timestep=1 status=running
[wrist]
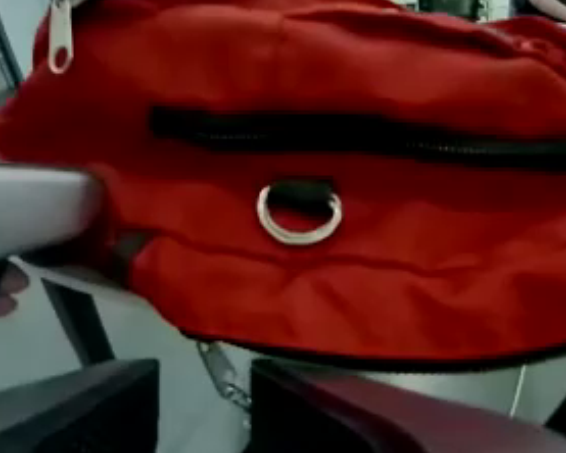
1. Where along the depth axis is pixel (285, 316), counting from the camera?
around 10.6 cm
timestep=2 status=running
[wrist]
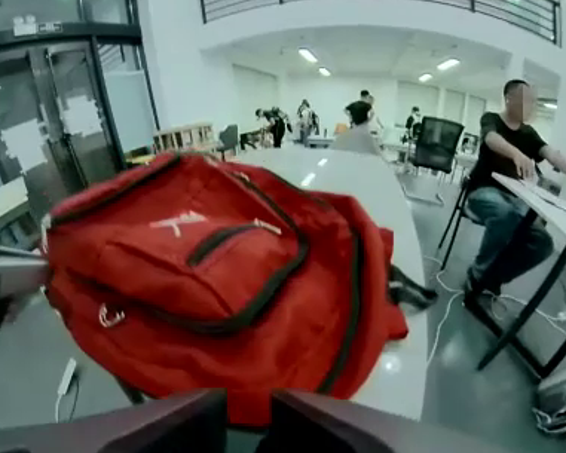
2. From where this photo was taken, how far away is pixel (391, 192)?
around 57.4 cm
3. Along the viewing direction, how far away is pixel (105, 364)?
around 14.4 cm
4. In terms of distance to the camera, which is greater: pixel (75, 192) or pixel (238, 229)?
pixel (75, 192)
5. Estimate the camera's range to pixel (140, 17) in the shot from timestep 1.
around 10.1 cm
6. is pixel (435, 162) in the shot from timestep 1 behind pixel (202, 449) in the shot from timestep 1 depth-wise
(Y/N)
N
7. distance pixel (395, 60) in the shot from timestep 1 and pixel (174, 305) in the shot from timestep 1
around 12.3 cm
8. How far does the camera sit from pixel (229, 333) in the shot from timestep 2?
around 15.7 cm
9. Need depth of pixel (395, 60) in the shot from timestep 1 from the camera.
around 10.8 cm
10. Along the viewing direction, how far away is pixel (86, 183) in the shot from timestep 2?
around 247.2 cm
